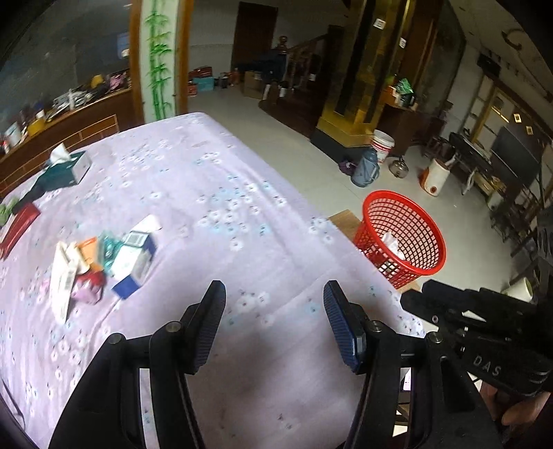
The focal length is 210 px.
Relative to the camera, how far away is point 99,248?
226 mm

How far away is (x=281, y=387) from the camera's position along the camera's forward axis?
0.19 metres

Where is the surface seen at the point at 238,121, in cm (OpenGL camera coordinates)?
(-46.0, 137.1, -241.6)

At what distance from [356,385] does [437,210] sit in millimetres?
2444

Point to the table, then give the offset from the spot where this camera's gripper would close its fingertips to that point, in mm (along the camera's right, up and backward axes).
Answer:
(214, 193), offset (-111, 101, -245)

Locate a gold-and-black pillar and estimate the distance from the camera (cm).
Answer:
(356,86), 149.4 cm

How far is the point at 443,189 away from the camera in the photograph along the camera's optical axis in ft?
7.47

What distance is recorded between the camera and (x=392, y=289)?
0.29 m

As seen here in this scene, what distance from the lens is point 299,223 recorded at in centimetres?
34.7

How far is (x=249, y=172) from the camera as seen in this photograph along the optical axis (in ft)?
1.40

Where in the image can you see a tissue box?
(67,167)

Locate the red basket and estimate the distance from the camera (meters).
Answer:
[402,235], 0.451 meters

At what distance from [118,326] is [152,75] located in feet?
3.97

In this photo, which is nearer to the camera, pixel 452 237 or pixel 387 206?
pixel 387 206

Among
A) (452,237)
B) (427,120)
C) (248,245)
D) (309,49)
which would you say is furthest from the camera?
(427,120)

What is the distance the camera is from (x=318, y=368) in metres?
0.21

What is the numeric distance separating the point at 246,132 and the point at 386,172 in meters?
1.66

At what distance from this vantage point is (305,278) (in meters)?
0.28

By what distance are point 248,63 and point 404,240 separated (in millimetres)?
4578

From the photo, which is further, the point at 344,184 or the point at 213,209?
the point at 344,184

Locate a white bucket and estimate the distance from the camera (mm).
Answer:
(382, 145), 1990 mm

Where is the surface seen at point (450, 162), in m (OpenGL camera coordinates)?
(2.927, 1.134, -2.529)

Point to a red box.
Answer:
(17, 226)
